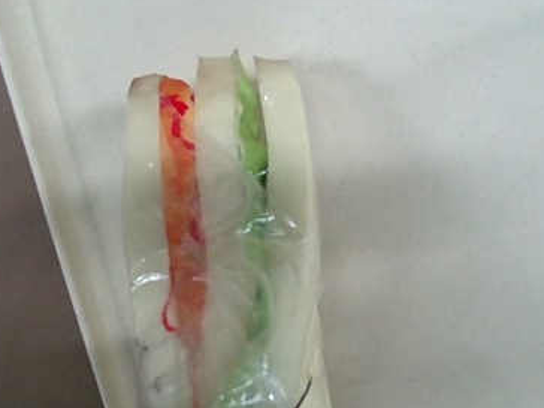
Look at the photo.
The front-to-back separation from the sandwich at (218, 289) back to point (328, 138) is 3 in.
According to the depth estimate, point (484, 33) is 7 in from the camera.
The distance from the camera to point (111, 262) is 9 in.
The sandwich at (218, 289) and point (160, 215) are 1 in apart.
